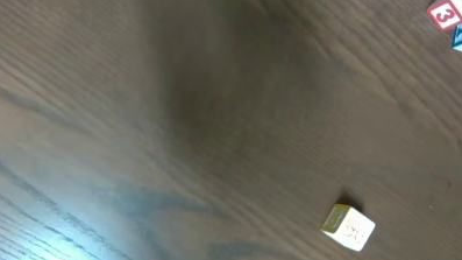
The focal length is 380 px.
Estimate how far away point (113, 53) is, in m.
0.330
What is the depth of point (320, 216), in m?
0.366
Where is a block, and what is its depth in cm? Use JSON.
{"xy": [347, 227], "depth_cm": 34.0}
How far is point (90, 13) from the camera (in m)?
0.327
